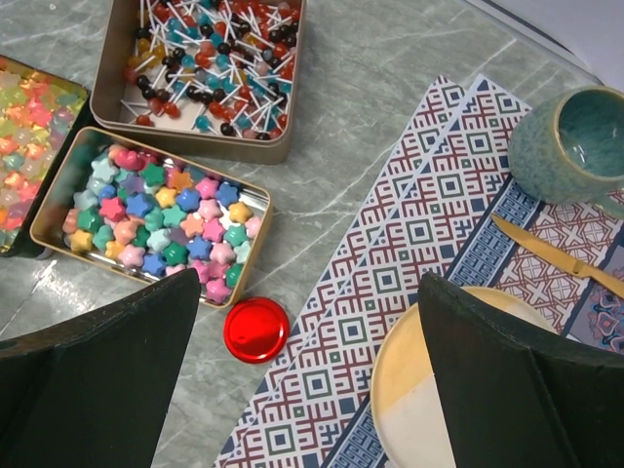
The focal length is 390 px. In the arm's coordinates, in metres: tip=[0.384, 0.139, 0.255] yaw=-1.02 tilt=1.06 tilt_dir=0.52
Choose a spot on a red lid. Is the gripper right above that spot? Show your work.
Red lid: pixel (256, 322)
Spot straight below the gripper: (303, 293)
Gap right in the image: about -0.045 m
Gap up in the image: about -0.027 m
Image right, in the arm's axes = (cos(yaw), sin(yaw)) = (cos(-1.02), sin(-1.02)) = (0.523, -0.852)
Image up, in the arm's axes = (-sin(yaw), cos(yaw)) = (0.852, 0.523)
Move = gap right * image right + gap up * image up = -0.045 * (0.523, -0.852) + (-0.027) * (0.852, 0.523) = (-0.047, 0.024) m
Target = tip + move = (0.384, 0.139) + (-0.047, 0.024) = (0.337, 0.163) m
Distance to move = sqrt((-0.047)^2 + 0.024^2) = 0.053 m
Lined up (within 0.02 m)? 0.053 >= 0.02, so no
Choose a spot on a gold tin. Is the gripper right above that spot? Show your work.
Gold tin: pixel (46, 233)
Spot straight below the gripper: (303, 293)
Gap right in the image: about -0.241 m
Gap up in the image: about 0.053 m
Image right, in the arm's axes = (cos(yaw), sin(yaw)) = (cos(-1.02), sin(-1.02)) = (0.523, -0.852)
Image up, in the arm's axes = (-sin(yaw), cos(yaw)) = (0.852, 0.523)
Move = gap right * image right + gap up * image up = -0.241 * (0.523, -0.852) + 0.053 * (0.852, 0.523) = (-0.081, 0.233) m
Target = tip + move = (0.384, 0.139) + (-0.081, 0.233) = (0.303, 0.372) m
Distance to move = sqrt((-0.081)^2 + 0.233^2) = 0.247 m
Lined up (within 0.02 m)? 0.247 >= 0.02, so no
